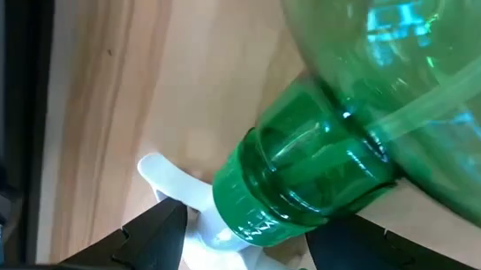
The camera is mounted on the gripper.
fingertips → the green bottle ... 53 mm.
